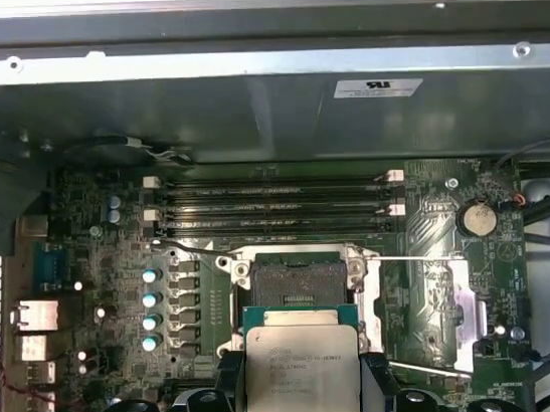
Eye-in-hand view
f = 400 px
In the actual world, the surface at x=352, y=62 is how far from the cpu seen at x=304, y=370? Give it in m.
0.109m
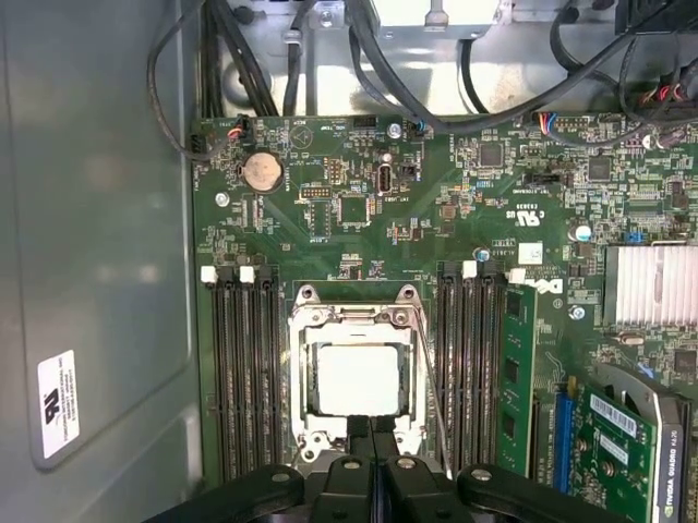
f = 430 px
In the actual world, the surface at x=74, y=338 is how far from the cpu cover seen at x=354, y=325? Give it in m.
0.132m
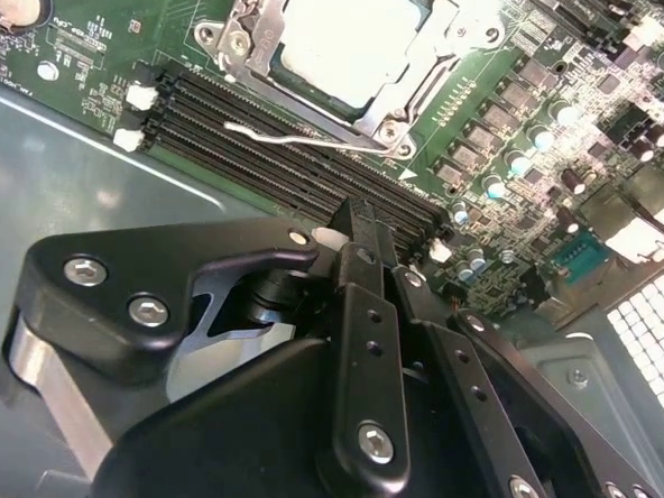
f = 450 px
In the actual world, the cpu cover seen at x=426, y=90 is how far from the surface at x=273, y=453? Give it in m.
0.154m
